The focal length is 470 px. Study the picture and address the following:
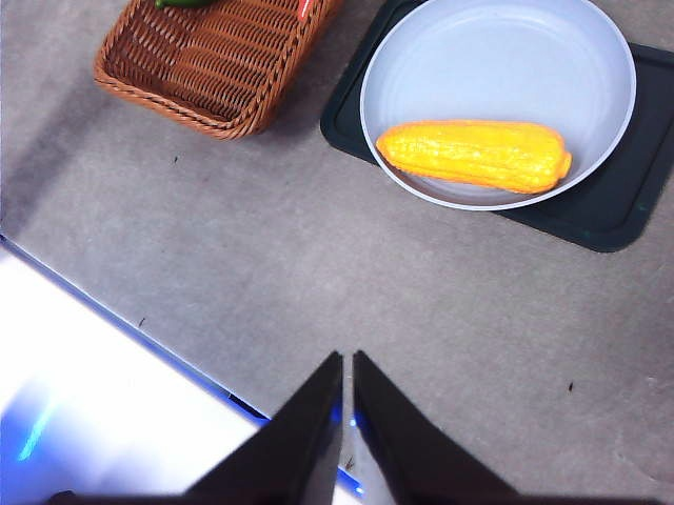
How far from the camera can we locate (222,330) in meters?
0.400

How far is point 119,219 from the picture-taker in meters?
0.464

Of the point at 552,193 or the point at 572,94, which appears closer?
the point at 552,193

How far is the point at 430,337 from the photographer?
35.2 centimetres

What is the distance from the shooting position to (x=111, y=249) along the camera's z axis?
1.497ft

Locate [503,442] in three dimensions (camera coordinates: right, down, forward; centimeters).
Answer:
(10.6, 12.9, 32.0)

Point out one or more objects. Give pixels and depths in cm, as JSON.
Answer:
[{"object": "orange-yellow corn", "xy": [474, 154], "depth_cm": 33.0}, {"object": "light-blue plate", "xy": [495, 52], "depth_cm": 39.6}, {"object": "dark-brown wicker basket", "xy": [210, 73], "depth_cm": 46.9}, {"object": "flat black tray", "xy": [621, 201], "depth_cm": 33.9}]

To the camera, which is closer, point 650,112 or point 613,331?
point 613,331

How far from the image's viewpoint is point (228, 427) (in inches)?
14.76

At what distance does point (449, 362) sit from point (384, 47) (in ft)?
0.854

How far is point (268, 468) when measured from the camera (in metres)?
0.070

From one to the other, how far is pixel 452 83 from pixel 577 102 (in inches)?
3.87

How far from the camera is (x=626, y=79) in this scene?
336 millimetres

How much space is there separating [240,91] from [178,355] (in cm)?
24.9

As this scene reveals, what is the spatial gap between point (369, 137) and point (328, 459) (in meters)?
0.316

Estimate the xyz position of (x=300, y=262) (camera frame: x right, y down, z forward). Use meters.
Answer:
(-0.038, 0.010, 0.398)

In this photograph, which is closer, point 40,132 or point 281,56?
point 281,56

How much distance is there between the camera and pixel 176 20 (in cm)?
47.9
